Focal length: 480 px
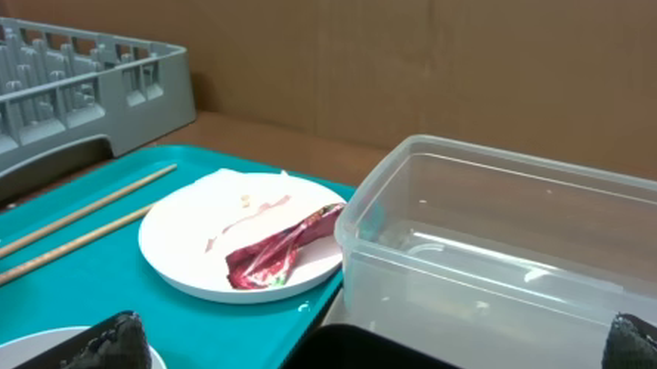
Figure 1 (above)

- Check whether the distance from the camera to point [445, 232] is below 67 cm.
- yes
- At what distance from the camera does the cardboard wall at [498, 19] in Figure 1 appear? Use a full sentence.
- Relative to the camera, the cardboard wall at [498, 19] in Figure 1 sits at a depth of 52 cm.
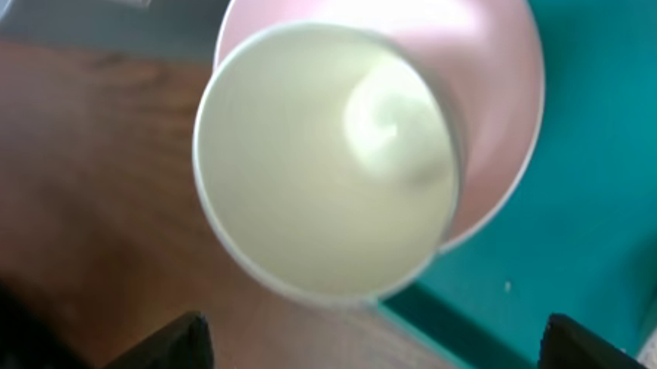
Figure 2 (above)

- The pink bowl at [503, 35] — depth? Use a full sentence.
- The estimated depth of the pink bowl at [503, 35] from the camera is 14 cm.
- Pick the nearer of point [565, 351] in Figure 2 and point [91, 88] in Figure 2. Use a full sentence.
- Comparing how far point [565, 351] in Figure 2 and point [91, 88] in Figure 2 are from the camera, the nearer is point [565, 351] in Figure 2.
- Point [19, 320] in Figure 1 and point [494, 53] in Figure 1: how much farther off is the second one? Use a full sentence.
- Point [494, 53] in Figure 1 is farther from the camera than point [19, 320] in Figure 1 by 18 cm.
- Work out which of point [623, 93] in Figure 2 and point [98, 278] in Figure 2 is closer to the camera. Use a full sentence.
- Between point [623, 93] in Figure 2 and point [98, 278] in Figure 2, the one closer to the camera is point [623, 93] in Figure 2.
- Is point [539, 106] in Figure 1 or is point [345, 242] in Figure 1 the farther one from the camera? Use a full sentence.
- Out of point [539, 106] in Figure 1 and point [345, 242] in Figure 1, the one further from the camera is point [539, 106] in Figure 1.
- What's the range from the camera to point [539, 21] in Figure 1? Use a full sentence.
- The camera is separated from point [539, 21] in Figure 1 by 50 cm.
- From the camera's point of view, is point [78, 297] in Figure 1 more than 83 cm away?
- no
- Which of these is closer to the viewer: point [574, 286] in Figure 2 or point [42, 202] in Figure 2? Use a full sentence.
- Of point [574, 286] in Figure 2 and point [42, 202] in Figure 2, the lower depth value goes to point [574, 286] in Figure 2.
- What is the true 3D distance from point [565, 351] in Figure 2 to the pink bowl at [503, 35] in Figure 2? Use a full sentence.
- The vector from point [565, 351] in Figure 2 to the pink bowl at [503, 35] in Figure 2 has a length of 9 cm.
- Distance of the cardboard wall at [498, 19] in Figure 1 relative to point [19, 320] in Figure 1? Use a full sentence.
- The distance of point [19, 320] in Figure 1 from the cardboard wall at [498, 19] in Figure 1 is about 52 cm.
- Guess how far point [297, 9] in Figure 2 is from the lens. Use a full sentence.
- Point [297, 9] in Figure 2 appears at a camera distance of 17 cm.
